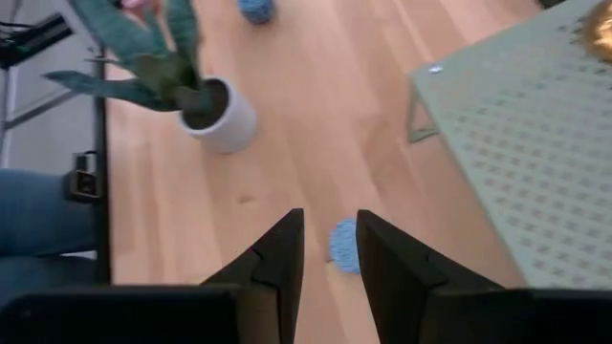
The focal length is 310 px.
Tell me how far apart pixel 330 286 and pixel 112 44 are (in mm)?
378

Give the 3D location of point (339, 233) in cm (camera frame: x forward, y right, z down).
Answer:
(35.7, 4.1, 7.3)

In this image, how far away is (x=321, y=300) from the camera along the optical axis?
0.377 m

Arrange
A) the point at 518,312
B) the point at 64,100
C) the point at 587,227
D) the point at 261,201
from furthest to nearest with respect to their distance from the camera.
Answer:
the point at 64,100 → the point at 261,201 → the point at 587,227 → the point at 518,312

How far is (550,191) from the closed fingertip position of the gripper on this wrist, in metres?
0.204

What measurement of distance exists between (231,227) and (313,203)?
123 millimetres

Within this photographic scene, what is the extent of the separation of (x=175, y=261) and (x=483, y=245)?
0.406 metres

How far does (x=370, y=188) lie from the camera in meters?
0.402

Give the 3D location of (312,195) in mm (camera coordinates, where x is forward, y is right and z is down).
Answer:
(423, 10, 35)

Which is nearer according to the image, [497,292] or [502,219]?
[497,292]

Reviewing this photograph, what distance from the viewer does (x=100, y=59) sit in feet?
2.136

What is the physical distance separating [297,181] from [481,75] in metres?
0.253

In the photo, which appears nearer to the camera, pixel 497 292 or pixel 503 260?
pixel 497 292

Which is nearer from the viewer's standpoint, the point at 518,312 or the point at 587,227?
the point at 518,312

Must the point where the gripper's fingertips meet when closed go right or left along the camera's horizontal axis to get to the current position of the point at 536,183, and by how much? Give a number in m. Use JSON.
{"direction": "right", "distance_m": 0.162}

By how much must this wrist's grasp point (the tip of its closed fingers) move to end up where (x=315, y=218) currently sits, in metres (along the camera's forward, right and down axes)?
(0.302, 0.003, 0.045)

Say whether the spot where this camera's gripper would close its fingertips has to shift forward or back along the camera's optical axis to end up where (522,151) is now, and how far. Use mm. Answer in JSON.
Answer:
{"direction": "forward", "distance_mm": 129}

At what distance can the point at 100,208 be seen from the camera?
0.520 meters

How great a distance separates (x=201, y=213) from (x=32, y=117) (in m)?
2.342

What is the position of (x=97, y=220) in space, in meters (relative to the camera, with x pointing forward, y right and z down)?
(0.519, -0.349, 0.085)

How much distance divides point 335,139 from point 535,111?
239 mm

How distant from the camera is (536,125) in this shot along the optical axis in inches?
9.47

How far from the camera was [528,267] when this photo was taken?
8.44 inches

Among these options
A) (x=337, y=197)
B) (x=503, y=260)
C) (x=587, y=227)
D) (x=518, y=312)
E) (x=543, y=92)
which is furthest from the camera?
(x=337, y=197)

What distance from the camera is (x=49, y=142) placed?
192.1 centimetres

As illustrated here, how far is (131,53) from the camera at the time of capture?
35.8 cm

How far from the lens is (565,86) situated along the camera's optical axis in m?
0.244
